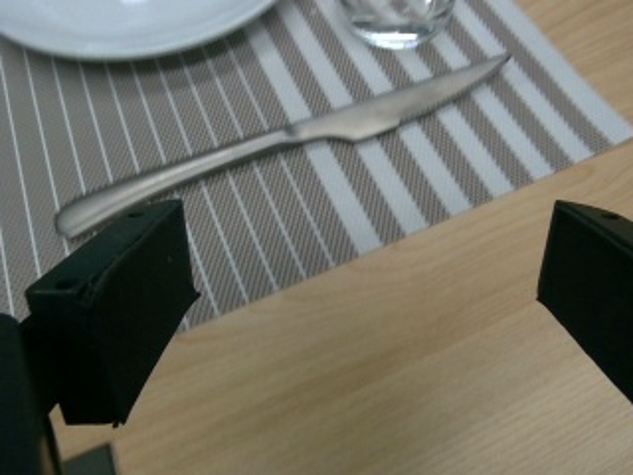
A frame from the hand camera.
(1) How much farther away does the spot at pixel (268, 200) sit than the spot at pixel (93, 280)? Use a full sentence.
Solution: The additional distance from the camera to the spot at pixel (268, 200), beyond the spot at pixel (93, 280), is 13 cm.
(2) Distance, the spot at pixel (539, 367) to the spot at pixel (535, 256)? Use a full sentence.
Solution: As the crow flies, the spot at pixel (539, 367) to the spot at pixel (535, 256) is 5 cm.
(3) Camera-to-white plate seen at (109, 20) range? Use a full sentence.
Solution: The picture puts the white plate seen at (109, 20) at a depth of 24 cm.
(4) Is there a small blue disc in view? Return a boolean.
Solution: False
